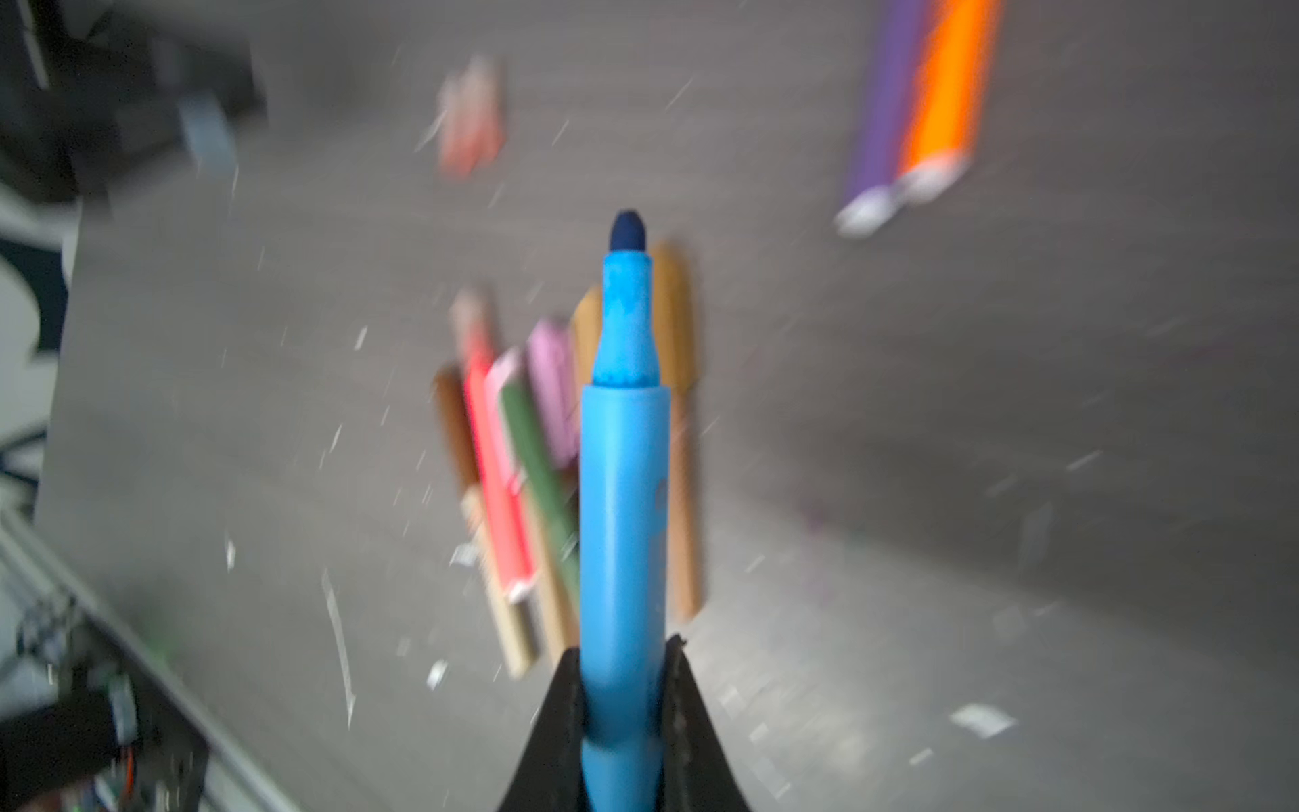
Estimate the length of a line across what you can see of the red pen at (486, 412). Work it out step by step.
True span ≈ 14.5 cm
Opposite edges: (465, 289), (520, 600)
Apparent span = √((520 - 465)² + (600 - 289)²) = 316 px
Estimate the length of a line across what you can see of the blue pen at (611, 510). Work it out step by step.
True span ≈ 1.3 cm
Opposite edges: (580, 510), (665, 512)
Apparent span = √((665 - 580)² + (512 - 510)²) = 85 px
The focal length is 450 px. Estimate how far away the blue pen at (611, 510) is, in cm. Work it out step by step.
Depth = focal length · true span / apparent span = 450 · 1.3 / 85 = 6.9 cm
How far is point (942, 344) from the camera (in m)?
0.151
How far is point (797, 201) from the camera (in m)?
0.171
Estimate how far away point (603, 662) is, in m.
0.070
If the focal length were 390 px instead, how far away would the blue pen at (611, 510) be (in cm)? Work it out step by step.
Depth = focal length · true span / apparent span = 390 · 1.3 / 85 = 6.0 cm
